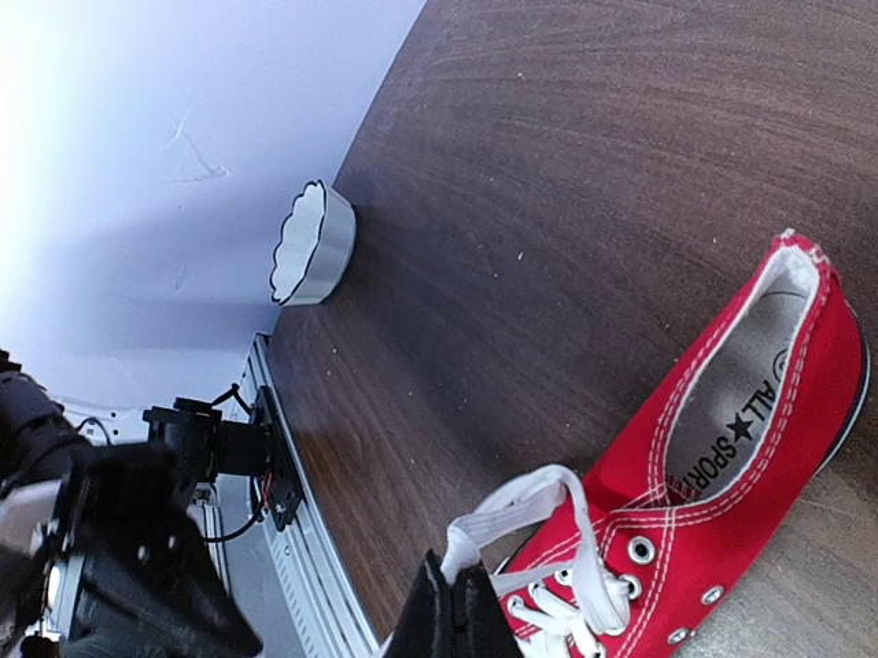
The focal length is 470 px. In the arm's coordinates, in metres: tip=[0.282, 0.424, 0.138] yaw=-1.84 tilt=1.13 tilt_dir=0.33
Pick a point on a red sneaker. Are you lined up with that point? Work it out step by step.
Red sneaker: at (700, 480)
Where the gripper would land, going straight down: (615, 549)
Gap right in the image ≈ 0.019 m
Gap up in the image ≈ 0.020 m
Image right, in the arm's axes = (cos(yaw), sin(yaw)) = (cos(-1.84), sin(-1.84)) = (-0.266, -0.964)
Image up, in the arm's axes = (-sin(yaw), cos(yaw)) = (0.964, -0.266)
Move = gap right × image right + gap up × image up = 0.019 × (-0.266, -0.964) + 0.020 × (0.964, -0.266) = (0.014, -0.024) m
Goal = tip + move = (0.282, 0.424) + (0.014, -0.024) = (0.296, 0.400) m
Length of the move = √(0.014² + (-0.024)²) = 0.028 m
Lined up (within 0.02 m)? 0.028 ≥ 0.02, so no
